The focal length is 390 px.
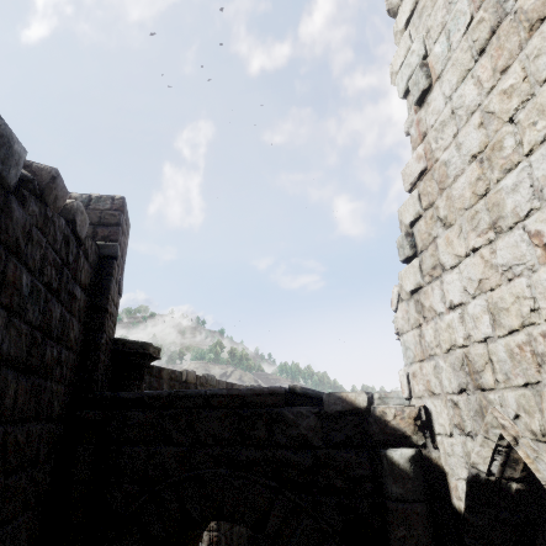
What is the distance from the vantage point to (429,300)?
496 cm

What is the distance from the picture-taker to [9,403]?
3.65 meters

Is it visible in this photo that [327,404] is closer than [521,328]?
No

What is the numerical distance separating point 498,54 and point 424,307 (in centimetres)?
279

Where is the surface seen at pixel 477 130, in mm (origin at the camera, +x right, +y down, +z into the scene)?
(1929, -1378, 3899)

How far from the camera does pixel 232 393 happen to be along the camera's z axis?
5.61 m

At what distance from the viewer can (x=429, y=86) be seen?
472 cm

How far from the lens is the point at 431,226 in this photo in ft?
15.9

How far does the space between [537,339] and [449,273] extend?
1.34 meters

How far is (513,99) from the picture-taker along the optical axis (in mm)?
3408

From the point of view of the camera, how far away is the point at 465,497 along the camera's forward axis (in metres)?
4.21

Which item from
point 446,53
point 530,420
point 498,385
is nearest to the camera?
point 530,420

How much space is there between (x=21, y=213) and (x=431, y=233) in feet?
14.6

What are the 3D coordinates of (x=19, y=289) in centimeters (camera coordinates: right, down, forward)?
(-247, 15, 362)

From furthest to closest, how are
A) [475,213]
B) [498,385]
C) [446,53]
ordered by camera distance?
[446,53]
[475,213]
[498,385]

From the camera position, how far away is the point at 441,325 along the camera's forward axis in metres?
4.69

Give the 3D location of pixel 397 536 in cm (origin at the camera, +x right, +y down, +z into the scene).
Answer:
(129, 279, 450)

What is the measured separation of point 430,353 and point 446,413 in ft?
2.22

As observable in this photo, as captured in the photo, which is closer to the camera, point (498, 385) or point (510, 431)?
point (510, 431)

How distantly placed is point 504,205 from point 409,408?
2.67m

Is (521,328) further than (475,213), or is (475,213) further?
(475,213)

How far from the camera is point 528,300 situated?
11.0 feet

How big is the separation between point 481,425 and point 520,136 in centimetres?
264
